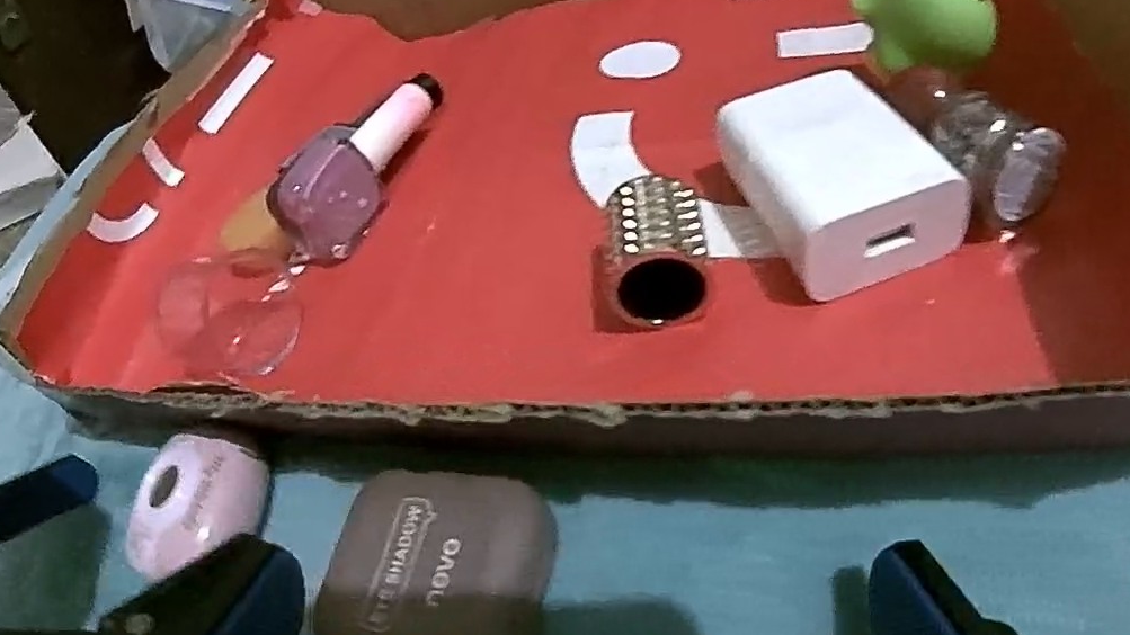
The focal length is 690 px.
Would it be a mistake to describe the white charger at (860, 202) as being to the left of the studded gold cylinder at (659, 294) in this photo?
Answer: yes
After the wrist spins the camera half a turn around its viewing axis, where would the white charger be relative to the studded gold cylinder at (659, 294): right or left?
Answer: left
